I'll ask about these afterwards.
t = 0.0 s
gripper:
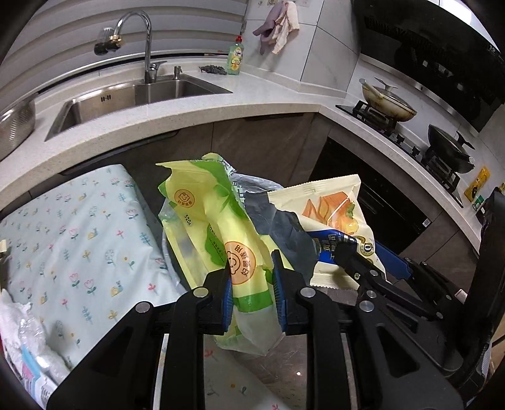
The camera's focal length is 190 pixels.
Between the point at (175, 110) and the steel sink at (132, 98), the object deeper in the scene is the steel sink at (132, 98).
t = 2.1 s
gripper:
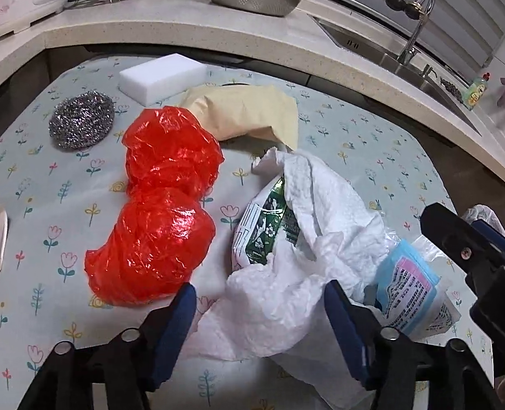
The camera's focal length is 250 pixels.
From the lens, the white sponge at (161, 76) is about 261 mm away.
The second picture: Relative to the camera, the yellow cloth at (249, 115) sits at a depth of 229 mm.
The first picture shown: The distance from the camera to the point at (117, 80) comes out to 558 mm.
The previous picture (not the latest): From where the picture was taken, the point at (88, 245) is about 196 mm away.
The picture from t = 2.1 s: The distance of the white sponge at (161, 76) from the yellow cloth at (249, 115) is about 133 mm.
